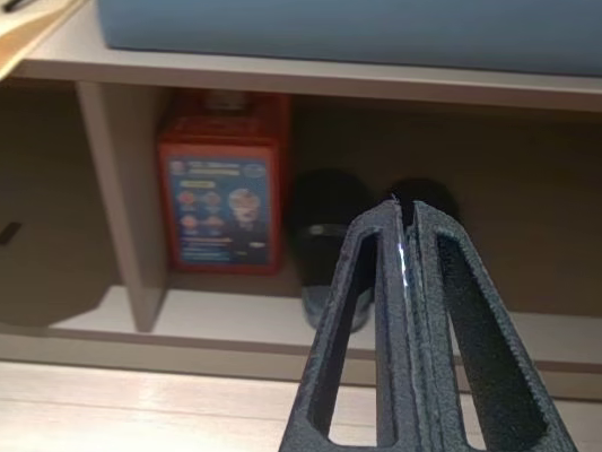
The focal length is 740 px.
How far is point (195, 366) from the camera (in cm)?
89.6
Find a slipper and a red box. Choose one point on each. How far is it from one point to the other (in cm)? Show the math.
Slipper: pixel (330, 198), depth ≈ 98.6 cm
Red box: pixel (229, 128), depth ≈ 83.4 cm
Gap across the image ≈ 13.0 cm
Depth gap = 98.6 − 83.4 = 15.2 cm
Distance = √(gap across the image² + depth gap²) = √(13.0² + 15.2²) = 20.0 cm
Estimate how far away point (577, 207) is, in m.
1.035
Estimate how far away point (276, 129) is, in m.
0.841
